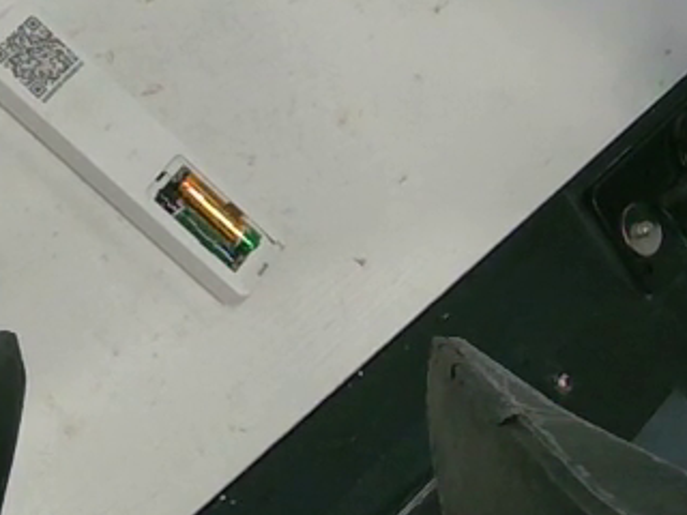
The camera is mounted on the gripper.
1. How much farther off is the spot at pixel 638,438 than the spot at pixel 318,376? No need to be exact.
90 millimetres
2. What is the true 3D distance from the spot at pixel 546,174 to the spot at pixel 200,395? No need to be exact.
236 millimetres
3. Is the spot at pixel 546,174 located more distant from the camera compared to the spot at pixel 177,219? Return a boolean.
true
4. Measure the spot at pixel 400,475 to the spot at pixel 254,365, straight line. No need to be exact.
88 millimetres
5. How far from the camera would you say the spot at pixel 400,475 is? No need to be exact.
432 millimetres
